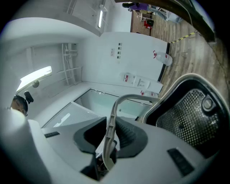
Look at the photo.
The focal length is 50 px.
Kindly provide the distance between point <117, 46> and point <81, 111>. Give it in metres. 1.86
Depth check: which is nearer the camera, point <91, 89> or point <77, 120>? point <77, 120>
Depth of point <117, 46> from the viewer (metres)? 1.26
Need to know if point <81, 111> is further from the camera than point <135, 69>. No.
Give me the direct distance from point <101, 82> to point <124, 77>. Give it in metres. 0.96
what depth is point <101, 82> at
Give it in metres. 2.02
